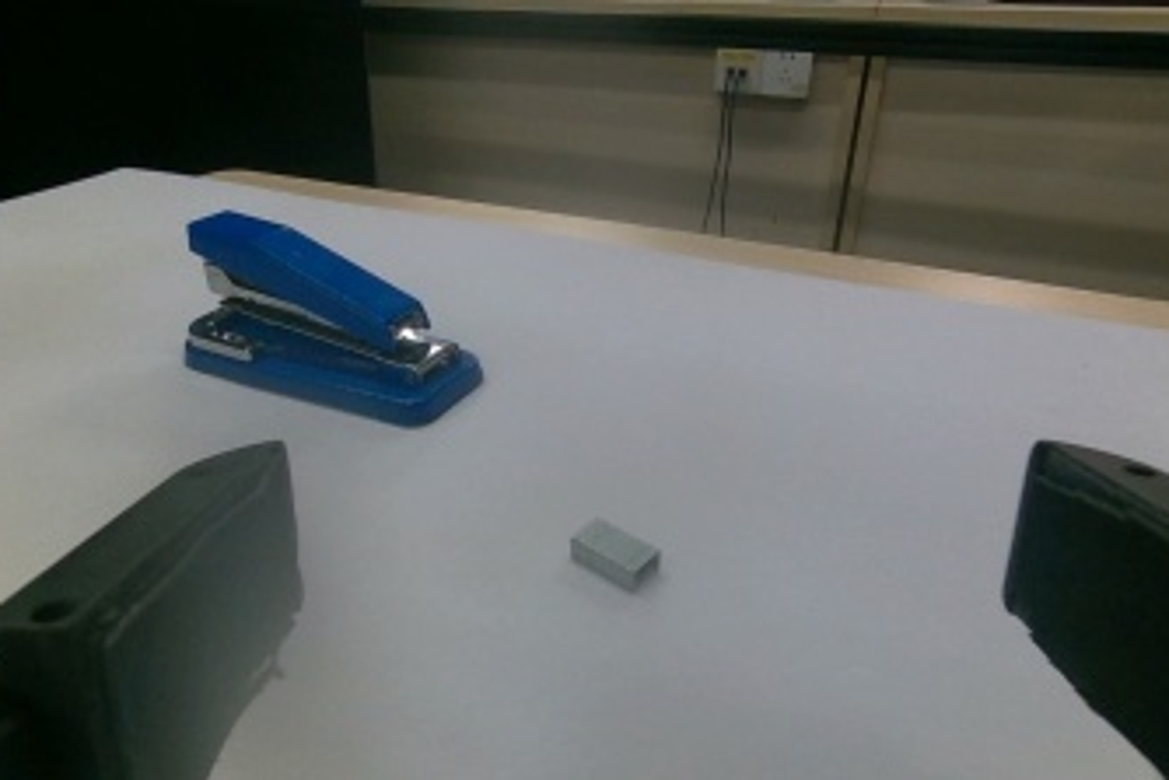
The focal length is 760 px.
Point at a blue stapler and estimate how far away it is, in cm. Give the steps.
Pixel: (316, 337)
Opposite edges: (308, 398), (347, 260)
Span in the image = √((347 − 308)² + (398 − 260)²) = 143 px
True span ≈ 5.8 cm
Depth = focal length × true span ÷ span in the image = 760 × 5.8 ÷ 143 = 30.8 cm
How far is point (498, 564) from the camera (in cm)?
22.7
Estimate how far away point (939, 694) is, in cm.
18.6
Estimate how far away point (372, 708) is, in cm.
18.5
